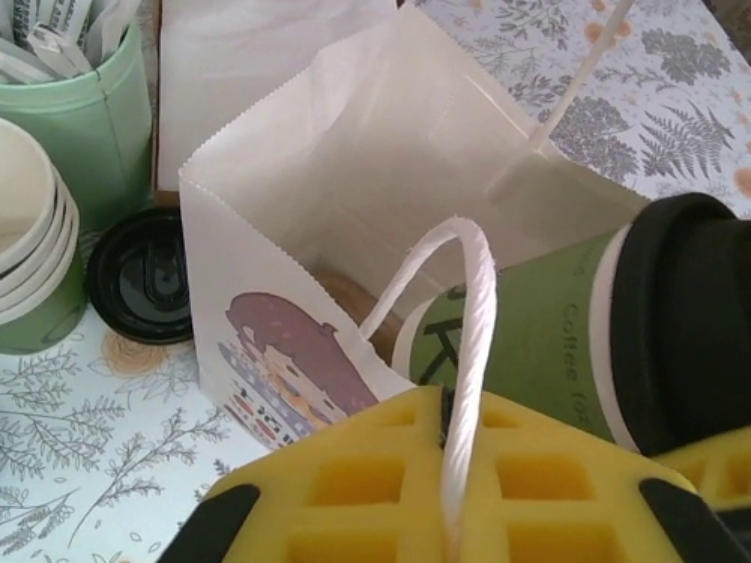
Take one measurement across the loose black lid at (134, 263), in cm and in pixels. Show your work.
Real span ≈ 8.5 cm
Edges: (130, 214), (141, 343)
Apparent span = √((141 - 130)² + (343 - 214)²) = 129 px
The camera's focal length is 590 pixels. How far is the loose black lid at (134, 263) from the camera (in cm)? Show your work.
Depth = focal length · real span / apparent span = 590 · 8.5 / 129 = 38.9 cm
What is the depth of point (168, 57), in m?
0.443
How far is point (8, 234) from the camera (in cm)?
34.0
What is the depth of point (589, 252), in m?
0.153
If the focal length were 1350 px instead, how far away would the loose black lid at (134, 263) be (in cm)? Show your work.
Depth = focal length · real span / apparent span = 1350 · 8.5 / 129 = 89.0 cm
